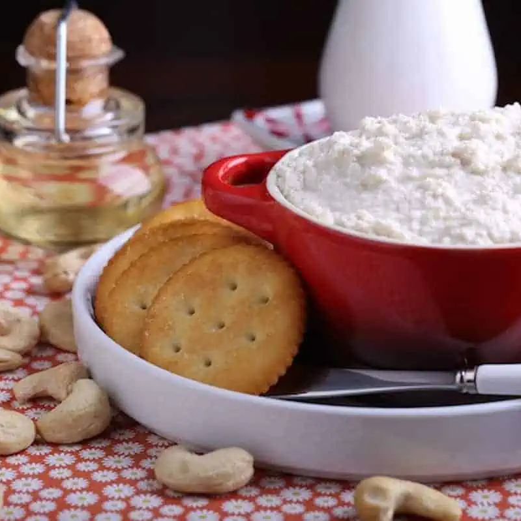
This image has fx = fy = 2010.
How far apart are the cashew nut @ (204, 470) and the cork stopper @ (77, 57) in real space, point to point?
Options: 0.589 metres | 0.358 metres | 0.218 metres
0.218 metres
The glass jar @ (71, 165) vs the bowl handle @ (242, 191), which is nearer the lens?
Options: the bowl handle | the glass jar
the bowl handle
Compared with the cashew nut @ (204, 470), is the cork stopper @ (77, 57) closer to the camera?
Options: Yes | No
No
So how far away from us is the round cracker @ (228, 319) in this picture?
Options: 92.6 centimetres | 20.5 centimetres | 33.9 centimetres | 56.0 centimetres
56.0 centimetres
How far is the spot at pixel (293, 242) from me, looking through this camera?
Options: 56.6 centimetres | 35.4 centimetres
56.6 centimetres
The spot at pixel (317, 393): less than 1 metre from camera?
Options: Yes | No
Yes
